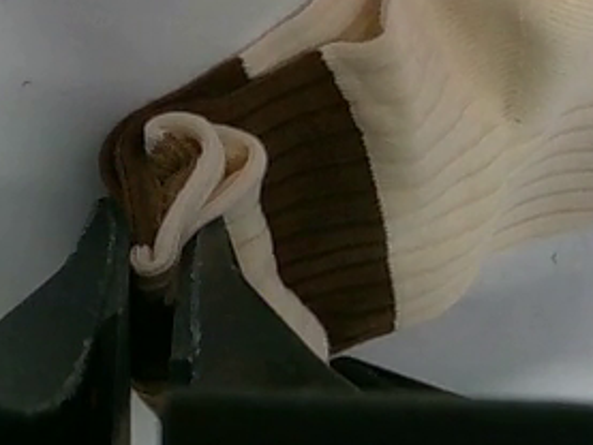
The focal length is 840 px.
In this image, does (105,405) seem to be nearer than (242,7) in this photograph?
Yes

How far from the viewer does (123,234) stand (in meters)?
0.123

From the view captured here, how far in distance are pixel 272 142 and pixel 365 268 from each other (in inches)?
1.46

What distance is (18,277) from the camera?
15.6cm

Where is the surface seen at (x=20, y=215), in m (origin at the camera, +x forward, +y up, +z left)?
(0.149, 0.001, 0.050)

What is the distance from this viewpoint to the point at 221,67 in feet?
0.497

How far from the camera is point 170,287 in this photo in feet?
0.393

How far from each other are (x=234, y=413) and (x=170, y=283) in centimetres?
8.8

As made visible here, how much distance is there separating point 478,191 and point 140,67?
0.078 meters

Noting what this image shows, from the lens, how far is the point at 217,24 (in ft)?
0.483

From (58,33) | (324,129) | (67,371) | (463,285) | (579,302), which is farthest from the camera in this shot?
(579,302)

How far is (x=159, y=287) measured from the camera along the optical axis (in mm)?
119

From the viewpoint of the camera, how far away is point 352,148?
16.1cm

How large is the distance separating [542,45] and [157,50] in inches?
2.96

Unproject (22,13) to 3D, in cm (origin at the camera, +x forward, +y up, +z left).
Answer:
(13.0, 3.4, 4.4)

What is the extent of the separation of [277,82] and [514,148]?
0.195 ft

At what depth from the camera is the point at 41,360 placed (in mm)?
79

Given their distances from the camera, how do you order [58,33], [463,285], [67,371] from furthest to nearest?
1. [463,285]
2. [58,33]
3. [67,371]

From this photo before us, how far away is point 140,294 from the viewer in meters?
0.116

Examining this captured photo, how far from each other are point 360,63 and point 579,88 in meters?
0.059

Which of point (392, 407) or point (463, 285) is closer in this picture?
point (392, 407)

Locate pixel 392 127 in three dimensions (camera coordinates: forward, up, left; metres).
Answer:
(0.161, 0.018, -0.018)

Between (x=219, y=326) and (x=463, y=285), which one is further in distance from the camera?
(x=463, y=285)
